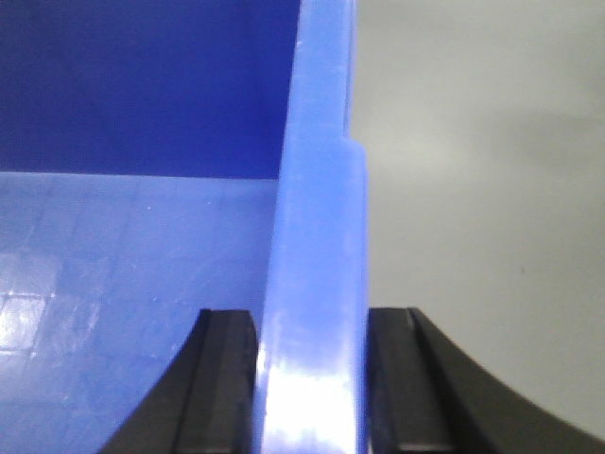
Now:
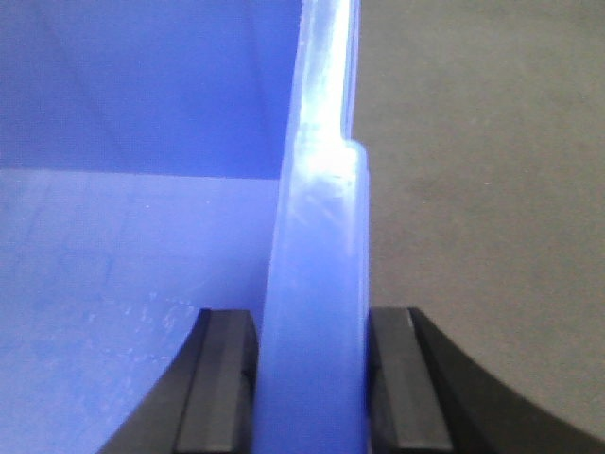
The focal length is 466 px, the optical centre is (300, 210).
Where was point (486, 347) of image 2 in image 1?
[485, 346]
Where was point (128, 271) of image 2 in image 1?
[128, 271]
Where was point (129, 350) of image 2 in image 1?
[130, 349]
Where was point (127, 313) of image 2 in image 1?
[127, 312]
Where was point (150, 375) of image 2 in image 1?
[150, 373]
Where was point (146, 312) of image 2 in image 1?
[146, 311]
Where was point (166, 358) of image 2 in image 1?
[166, 358]
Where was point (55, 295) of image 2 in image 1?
[56, 294]
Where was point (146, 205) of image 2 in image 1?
[147, 205]
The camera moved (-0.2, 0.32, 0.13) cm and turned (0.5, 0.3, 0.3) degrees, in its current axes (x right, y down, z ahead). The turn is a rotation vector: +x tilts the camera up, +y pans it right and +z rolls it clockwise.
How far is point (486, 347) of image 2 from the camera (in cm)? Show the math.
Same point in image 1: (485, 346)
Lens distortion: small
Without the rotation = (485, 346) rotated by (-0.5, -0.3, -0.3) degrees = (483, 349)
Shift in x = 483 - 486 = -3 px, too small to triangulate
Estimated depth: about 42.7 cm
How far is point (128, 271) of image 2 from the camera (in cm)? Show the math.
Same point in image 1: (128, 271)
Lens distortion: small
Without the rotation = (128, 271) rotated by (-0.5, -0.3, -0.3) degrees = (125, 276)
Shift in y = 276 - 271 = 5 px, too small to triangulate
Estimated depth: about 29.8 cm
